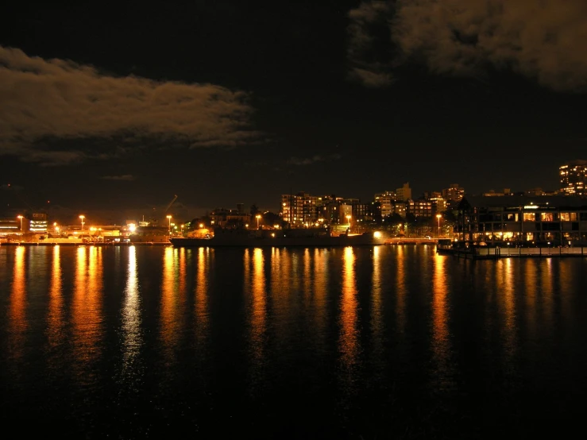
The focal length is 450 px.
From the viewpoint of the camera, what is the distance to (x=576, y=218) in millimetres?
74750

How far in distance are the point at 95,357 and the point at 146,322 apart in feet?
18.1

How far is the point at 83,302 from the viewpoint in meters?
26.9

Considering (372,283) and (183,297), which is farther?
(372,283)

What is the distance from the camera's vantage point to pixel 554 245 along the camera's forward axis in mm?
72250

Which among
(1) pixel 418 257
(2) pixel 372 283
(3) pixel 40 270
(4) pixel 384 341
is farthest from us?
(1) pixel 418 257

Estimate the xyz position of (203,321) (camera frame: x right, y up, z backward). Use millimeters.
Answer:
(-4310, -4863, -21375)

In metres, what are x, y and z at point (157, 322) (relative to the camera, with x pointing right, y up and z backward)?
(-6.46, -4.86, -21.19)

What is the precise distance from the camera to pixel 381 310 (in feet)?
78.8

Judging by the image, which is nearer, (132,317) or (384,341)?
(384,341)

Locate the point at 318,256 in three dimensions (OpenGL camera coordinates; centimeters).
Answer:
(416, -592, -7294)

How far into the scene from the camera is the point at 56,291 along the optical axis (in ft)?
104

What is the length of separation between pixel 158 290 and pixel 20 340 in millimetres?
14215

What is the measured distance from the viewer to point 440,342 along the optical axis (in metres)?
17.5

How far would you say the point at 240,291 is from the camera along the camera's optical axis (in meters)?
31.4

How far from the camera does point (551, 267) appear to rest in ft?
163

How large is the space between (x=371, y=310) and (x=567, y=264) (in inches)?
1633

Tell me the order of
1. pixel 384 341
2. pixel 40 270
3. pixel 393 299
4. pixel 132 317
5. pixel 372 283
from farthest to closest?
pixel 40 270, pixel 372 283, pixel 393 299, pixel 132 317, pixel 384 341

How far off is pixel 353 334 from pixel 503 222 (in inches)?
2598

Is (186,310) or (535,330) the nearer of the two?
(535,330)

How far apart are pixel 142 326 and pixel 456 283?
2532 cm

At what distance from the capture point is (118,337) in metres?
18.2

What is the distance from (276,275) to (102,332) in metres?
23.7
